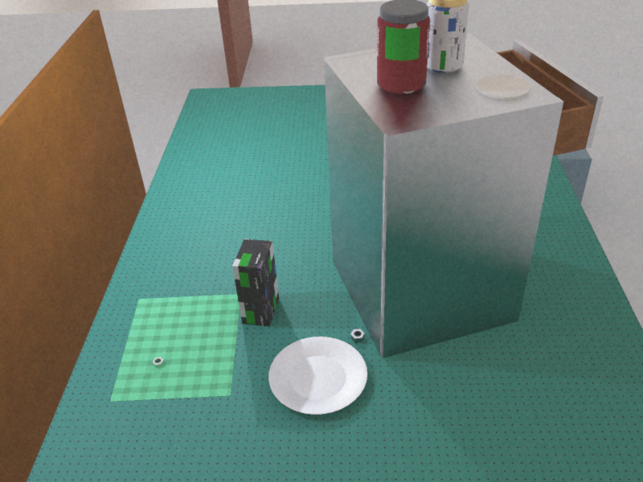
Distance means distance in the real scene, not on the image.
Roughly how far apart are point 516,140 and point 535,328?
47.3 cm

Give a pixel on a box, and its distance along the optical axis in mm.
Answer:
[256,282], 1338 mm

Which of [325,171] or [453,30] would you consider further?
[325,171]

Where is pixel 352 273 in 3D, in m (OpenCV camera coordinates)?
(0.067, 0.071, 1.411)

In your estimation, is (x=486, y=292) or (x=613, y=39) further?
(x=613, y=39)

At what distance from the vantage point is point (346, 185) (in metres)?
1.30

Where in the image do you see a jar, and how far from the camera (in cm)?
(403, 46), 106.4 cm

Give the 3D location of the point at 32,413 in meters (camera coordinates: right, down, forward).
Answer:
(-0.762, 0.455, 1.711)

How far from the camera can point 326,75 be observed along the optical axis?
126.1cm

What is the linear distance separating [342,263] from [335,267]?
84 millimetres

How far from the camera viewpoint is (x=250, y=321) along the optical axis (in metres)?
1.42

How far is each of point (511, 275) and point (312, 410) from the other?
0.48m

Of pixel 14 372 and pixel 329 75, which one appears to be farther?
pixel 14 372

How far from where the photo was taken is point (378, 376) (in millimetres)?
1296

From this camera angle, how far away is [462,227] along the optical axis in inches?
46.37

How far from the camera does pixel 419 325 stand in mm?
1306

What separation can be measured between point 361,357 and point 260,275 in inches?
10.46

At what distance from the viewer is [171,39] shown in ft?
16.17

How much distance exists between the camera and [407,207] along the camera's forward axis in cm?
110.9
